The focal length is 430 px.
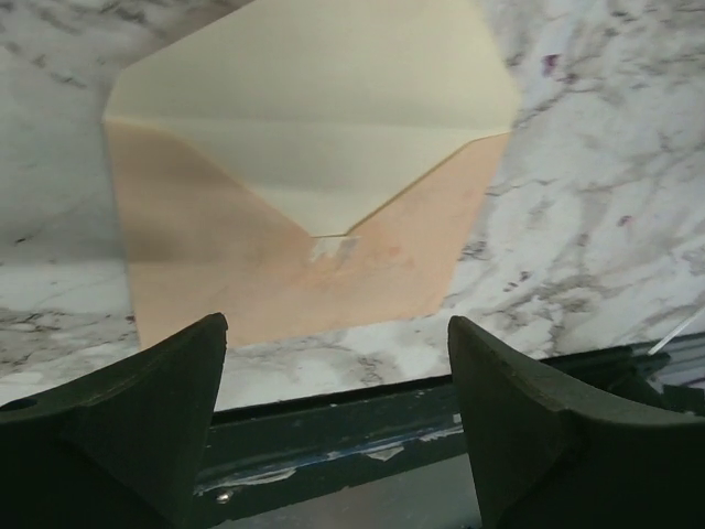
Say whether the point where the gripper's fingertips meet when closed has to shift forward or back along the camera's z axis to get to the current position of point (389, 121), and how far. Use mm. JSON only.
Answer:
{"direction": "forward", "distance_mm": 19}

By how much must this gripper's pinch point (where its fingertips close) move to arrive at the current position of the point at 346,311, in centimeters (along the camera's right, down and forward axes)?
(0.2, 0.3, 8.1)

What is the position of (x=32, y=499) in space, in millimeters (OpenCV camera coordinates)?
(-46, 33, 61)

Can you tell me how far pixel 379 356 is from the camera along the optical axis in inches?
10.66

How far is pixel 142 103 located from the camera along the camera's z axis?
0.130 metres

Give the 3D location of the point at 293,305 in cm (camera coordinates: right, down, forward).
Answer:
(-3.1, 1.8, 21.1)

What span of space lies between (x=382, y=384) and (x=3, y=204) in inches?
8.93

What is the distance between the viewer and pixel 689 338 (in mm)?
526

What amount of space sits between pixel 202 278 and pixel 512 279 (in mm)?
191

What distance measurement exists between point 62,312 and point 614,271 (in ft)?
1.157

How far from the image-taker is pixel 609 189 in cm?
25.7

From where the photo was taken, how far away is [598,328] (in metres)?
0.388

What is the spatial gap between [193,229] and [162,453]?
0.088 metres

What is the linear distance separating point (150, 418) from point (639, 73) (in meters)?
0.249

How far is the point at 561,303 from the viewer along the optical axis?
327 mm

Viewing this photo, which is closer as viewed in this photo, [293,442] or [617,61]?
[617,61]

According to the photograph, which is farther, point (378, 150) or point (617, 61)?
point (617, 61)

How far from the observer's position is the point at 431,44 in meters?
0.155

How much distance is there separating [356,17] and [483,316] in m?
0.208

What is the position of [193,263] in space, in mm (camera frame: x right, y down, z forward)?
(-65, -2, 173)

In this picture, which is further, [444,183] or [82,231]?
[444,183]

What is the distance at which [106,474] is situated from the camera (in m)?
0.077

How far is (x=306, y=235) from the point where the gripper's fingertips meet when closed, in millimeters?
53

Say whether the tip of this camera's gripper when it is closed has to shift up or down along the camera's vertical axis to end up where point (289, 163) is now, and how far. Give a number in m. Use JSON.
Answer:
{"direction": "up", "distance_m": 0.059}

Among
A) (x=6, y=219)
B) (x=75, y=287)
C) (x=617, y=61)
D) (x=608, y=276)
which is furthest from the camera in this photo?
(x=608, y=276)

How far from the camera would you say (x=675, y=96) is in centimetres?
22.9

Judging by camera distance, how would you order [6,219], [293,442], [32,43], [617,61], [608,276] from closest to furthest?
[32,43] < [6,219] < [617,61] < [293,442] < [608,276]
